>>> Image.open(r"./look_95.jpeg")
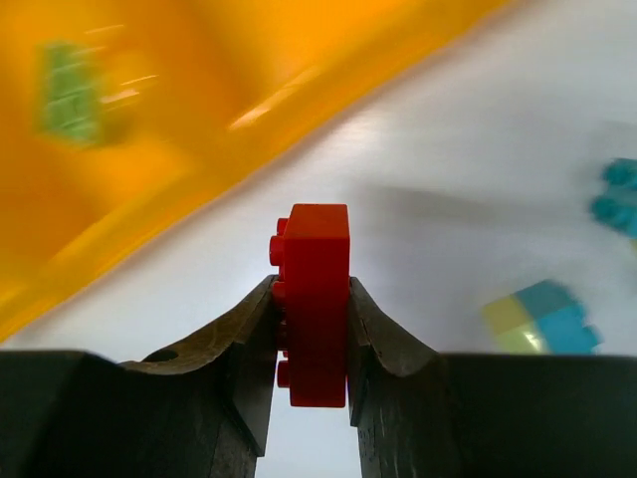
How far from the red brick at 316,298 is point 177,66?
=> 10.3 centimeters
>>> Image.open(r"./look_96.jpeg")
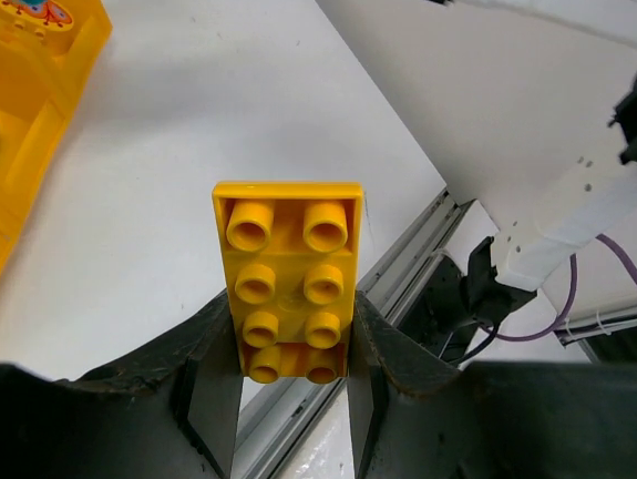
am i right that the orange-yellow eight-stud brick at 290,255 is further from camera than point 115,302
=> no
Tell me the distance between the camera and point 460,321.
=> 57.6 centimeters
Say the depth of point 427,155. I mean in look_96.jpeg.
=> 82.5 centimeters
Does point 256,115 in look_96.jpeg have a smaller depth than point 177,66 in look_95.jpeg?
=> no
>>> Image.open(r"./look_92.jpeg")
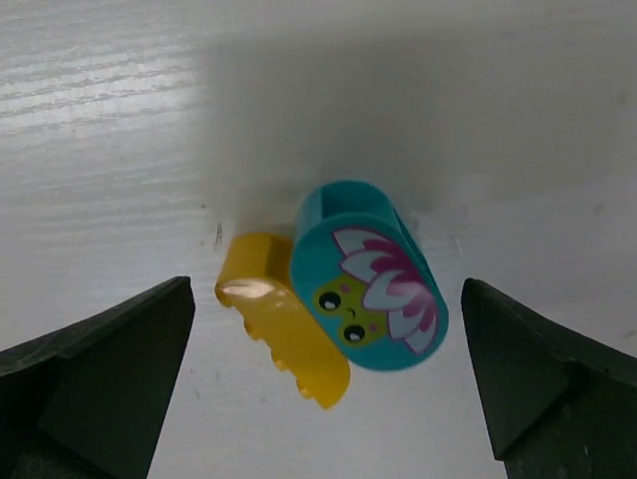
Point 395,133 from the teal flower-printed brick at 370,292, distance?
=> 5.4 centimeters
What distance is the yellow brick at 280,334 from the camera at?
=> 15.5 centimeters
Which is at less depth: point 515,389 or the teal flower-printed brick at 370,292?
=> point 515,389
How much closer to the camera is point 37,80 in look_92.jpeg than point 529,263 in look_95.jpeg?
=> 5.4 centimeters
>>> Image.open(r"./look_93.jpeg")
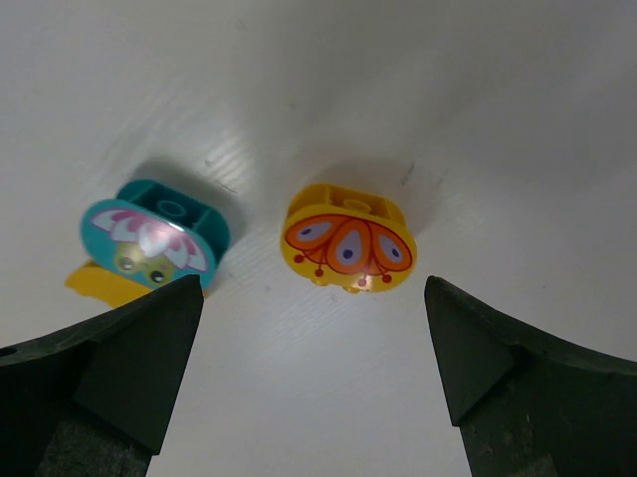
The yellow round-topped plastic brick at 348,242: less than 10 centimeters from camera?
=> no
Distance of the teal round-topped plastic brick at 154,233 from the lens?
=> 17.5 centimeters
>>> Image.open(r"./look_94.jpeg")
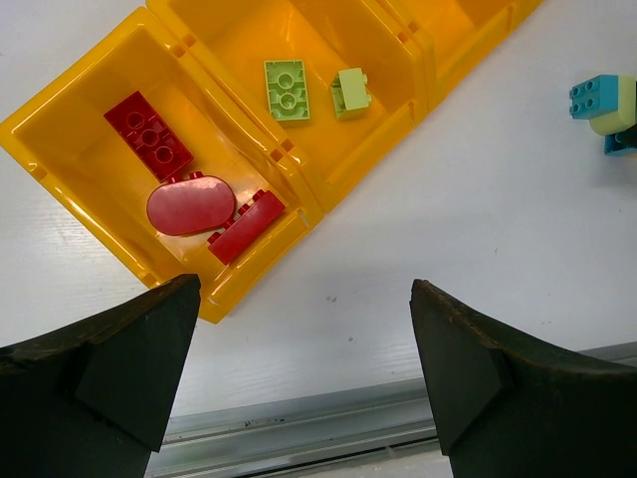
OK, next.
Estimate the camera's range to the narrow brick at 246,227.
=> 29.2 centimeters
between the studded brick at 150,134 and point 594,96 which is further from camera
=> point 594,96
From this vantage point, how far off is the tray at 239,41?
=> 32.0 centimeters
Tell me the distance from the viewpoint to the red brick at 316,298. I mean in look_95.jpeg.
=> 11.6 centimeters
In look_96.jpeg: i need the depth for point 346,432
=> 44.9 centimeters
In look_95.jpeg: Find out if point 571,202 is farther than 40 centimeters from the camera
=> no
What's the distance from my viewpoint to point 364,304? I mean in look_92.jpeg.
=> 14.9 centimeters
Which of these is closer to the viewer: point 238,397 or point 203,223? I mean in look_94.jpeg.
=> point 203,223
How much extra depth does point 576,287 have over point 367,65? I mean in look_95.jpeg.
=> 4.5 centimeters
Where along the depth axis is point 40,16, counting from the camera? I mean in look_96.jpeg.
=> 39.3 centimeters
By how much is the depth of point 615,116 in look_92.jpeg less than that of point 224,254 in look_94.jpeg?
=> 13.6 centimeters
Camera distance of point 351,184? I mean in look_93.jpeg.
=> 19.7 centimeters
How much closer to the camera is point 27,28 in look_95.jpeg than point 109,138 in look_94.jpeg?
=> 8.3 centimeters
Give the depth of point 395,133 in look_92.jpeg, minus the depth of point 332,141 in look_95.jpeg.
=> -5.1 centimeters
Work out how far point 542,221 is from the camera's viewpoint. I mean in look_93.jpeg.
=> 20.4 centimeters
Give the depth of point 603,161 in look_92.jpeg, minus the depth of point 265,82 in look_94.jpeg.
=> -16.4 centimeters
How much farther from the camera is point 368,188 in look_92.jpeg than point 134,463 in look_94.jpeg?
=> 6.3 centimeters
